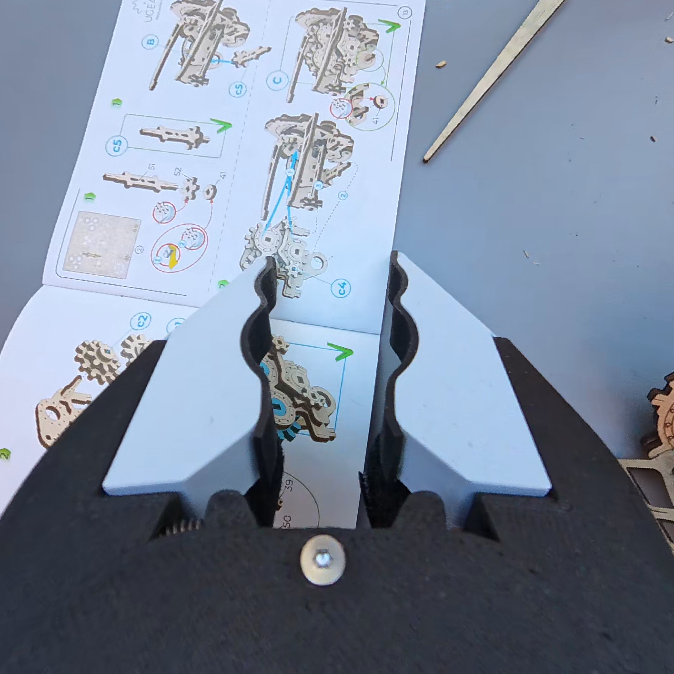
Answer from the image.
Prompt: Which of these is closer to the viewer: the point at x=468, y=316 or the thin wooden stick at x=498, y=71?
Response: The point at x=468, y=316.

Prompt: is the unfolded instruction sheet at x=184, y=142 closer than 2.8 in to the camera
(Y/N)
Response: N.

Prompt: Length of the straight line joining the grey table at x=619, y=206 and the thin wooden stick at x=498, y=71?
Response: 3.0 in.

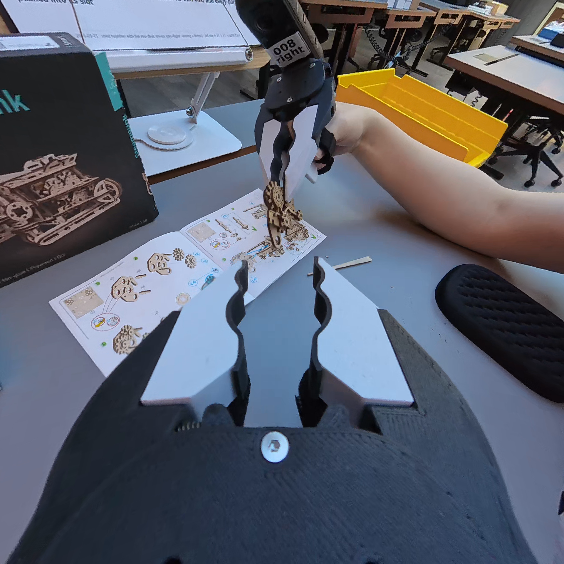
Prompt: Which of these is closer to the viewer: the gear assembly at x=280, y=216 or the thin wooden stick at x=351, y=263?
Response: The gear assembly.

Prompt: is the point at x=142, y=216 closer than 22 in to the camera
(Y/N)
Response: Y.

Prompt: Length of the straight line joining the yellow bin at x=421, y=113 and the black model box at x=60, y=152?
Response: 26.7 in.

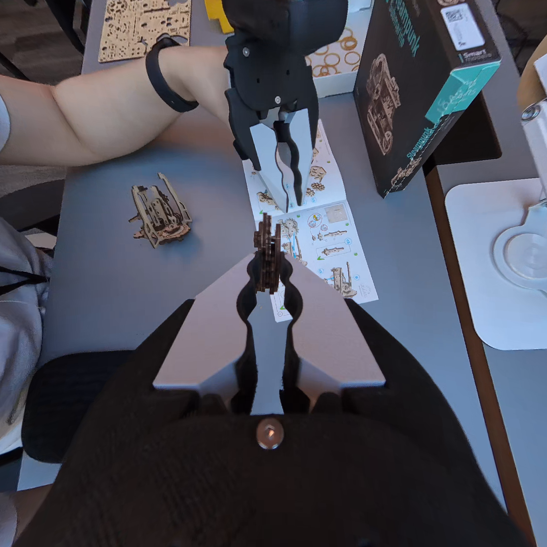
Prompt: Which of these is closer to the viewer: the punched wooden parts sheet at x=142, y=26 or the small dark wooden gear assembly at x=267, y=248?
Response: The small dark wooden gear assembly.

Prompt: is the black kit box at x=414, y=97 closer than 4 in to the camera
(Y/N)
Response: N.

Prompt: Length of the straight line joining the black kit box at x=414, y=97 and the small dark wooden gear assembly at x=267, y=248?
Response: 9.0 in.

